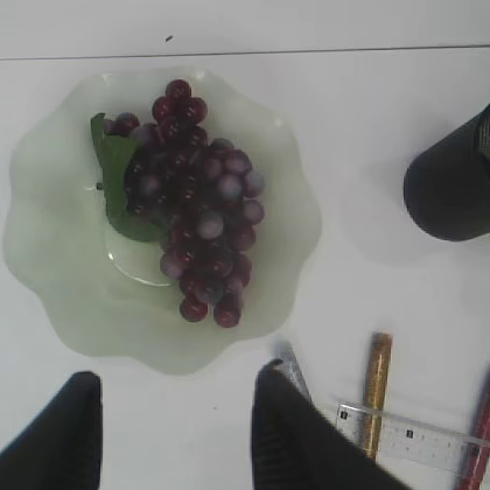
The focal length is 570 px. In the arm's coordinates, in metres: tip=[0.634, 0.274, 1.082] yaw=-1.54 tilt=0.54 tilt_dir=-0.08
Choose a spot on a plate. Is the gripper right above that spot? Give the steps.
Plate: pixel (56, 268)
Where the gripper would land: (142, 372)
Error right in the picture ≈ -0.063 m
Error up in the picture ≈ 0.073 m
Picture right, in the arm's axes = (cos(yaw), sin(yaw)) = (cos(-1.54), sin(-1.54)) = (0.031, -1.000)
Picture up, in the arm's axes = (-sin(yaw), cos(yaw)) = (1.000, 0.031)
Move = error right × picture right + error up × picture up = -0.063 × (0.031, -1.000) + 0.073 × (1.000, 0.031) = (0.071, 0.065) m
Target = tip + move = (0.634, 0.274) + (0.071, 0.065) = (0.705, 0.339) m
Length of the move = √(0.071² + 0.065²) = 0.096 m
Lined up (within 0.02 m)? 0.096 ≥ 0.02, so no
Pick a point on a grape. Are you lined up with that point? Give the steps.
Grape: pixel (196, 210)
Where the gripper would land: (142, 372)
Error right in the picture ≈ 0.032 m
Error up in the picture ≈ 0.107 m
Picture right, in the arm's axes = (cos(yaw), sin(yaw)) = (cos(-1.54), sin(-1.54)) = (0.031, -1.000)
Picture up, in the arm's axes = (-sin(yaw), cos(yaw)) = (1.000, 0.031)
Move = error right × picture right + error up × picture up = 0.032 × (0.031, -1.000) + 0.107 × (1.000, 0.031) = (0.108, -0.029) m
Target = tip + move = (0.634, 0.274) + (0.108, -0.029) = (0.742, 0.245) m
Length of the move = √(0.108² + (-0.029)²) = 0.112 m
Lined up (within 0.02 m)? 0.112 ≥ 0.02, so no
